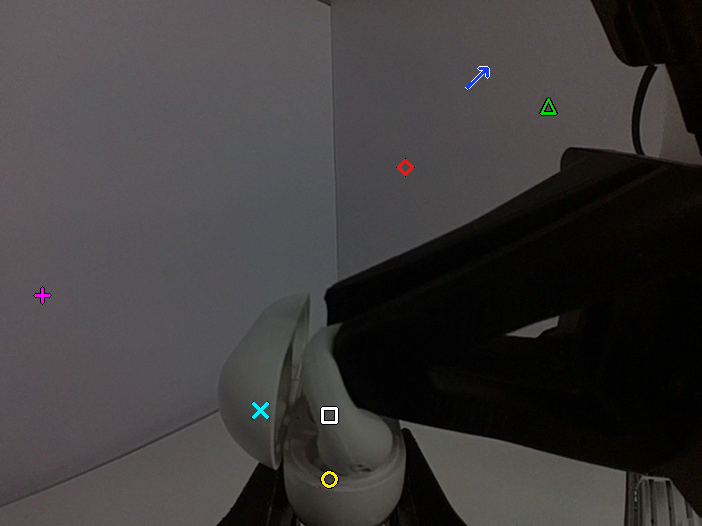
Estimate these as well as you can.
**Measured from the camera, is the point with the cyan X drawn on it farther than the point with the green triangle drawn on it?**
no

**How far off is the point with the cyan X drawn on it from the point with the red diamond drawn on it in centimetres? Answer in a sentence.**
As the crow flies, the point with the red diamond drawn on it to the point with the cyan X drawn on it is 82.1 cm.

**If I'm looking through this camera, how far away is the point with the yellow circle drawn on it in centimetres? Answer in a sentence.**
The z-distance from the camera to the point with the yellow circle drawn on it is 5.9 cm.

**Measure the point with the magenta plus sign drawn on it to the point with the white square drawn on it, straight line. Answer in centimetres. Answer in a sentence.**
The point with the magenta plus sign drawn on it and the point with the white square drawn on it sit about 55.2 cm from each other.

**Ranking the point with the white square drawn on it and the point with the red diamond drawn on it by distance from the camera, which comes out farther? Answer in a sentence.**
When the point with the white square drawn on it and the point with the red diamond drawn on it are compared by camera distance, the farther is the point with the red diamond drawn on it.

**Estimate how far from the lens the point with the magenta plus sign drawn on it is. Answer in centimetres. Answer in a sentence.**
The scene depth at the point with the magenta plus sign drawn on it is 41.4 cm.

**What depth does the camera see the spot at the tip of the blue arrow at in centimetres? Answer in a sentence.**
The distance between the lens and the spot at the tip of the blue arrow is 67.2 cm.

